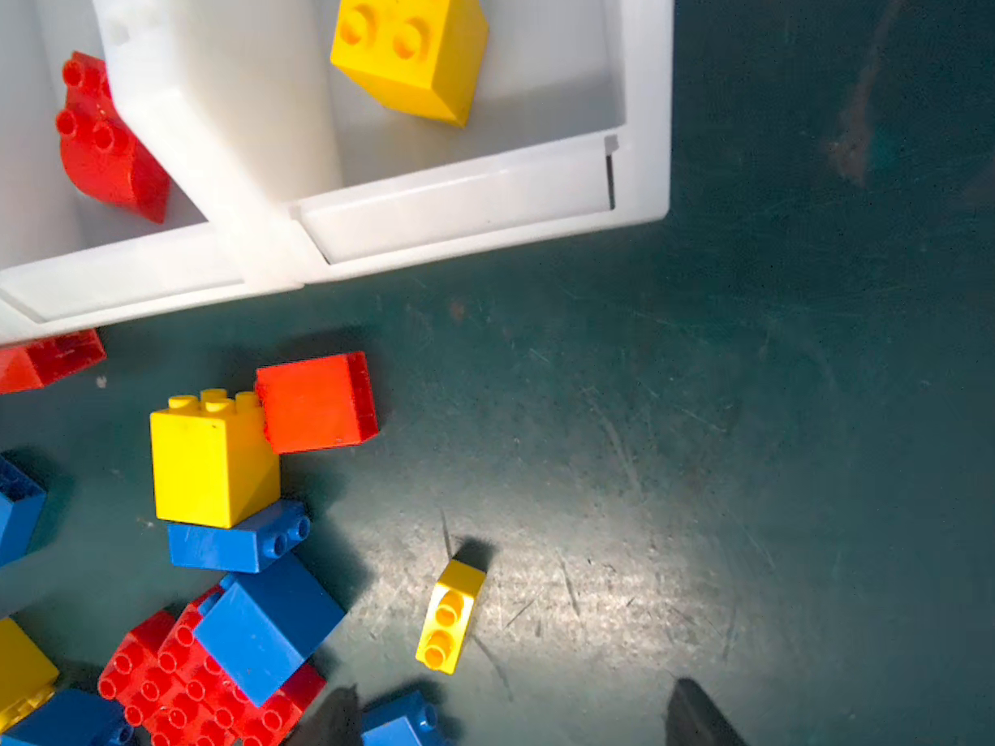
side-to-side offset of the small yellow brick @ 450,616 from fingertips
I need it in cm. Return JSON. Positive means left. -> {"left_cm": 1.6}
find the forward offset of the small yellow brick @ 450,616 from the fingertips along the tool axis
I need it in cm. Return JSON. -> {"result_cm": 8.5}
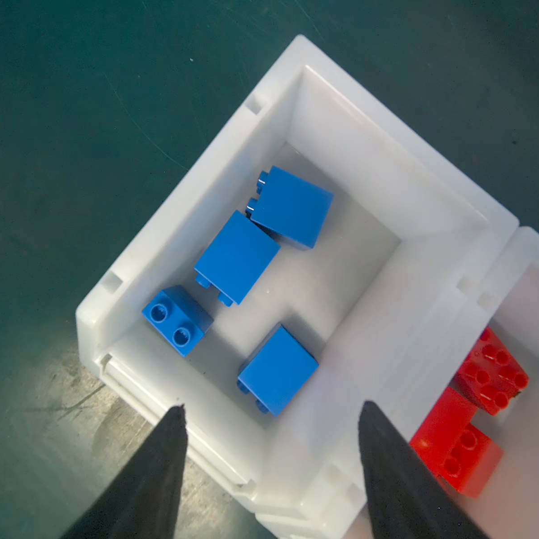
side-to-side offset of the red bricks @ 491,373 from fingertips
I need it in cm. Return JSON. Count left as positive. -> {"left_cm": -13.6}
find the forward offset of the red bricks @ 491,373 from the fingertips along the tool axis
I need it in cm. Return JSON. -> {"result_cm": 6.7}
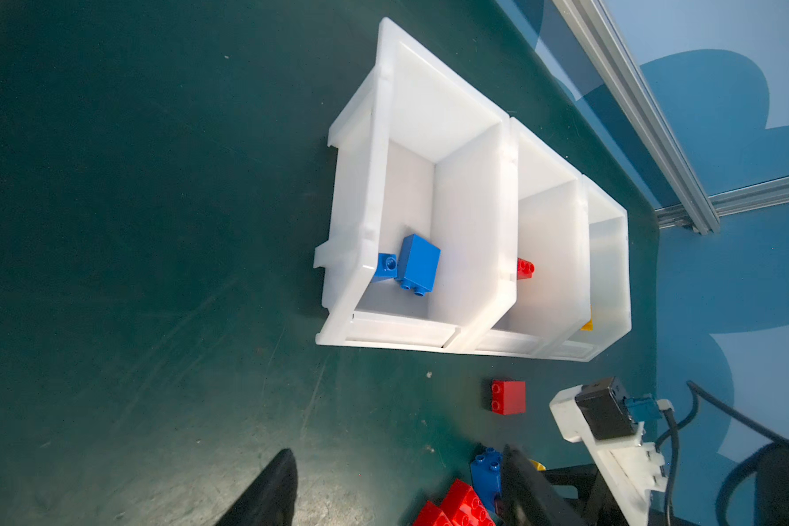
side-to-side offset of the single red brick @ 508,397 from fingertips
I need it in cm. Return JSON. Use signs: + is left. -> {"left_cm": -11.7}
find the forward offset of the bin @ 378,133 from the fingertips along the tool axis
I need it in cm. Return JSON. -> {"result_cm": 11.7}
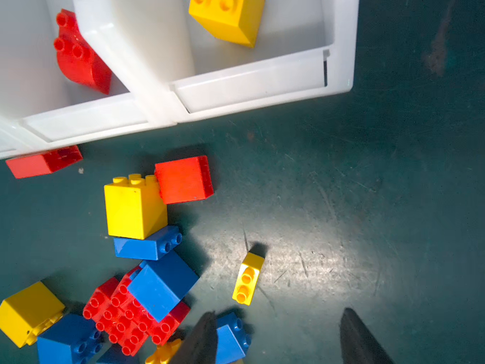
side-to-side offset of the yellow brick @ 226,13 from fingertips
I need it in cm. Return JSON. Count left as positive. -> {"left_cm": 2.5}
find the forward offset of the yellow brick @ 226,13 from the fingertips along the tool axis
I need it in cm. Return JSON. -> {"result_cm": 10.6}
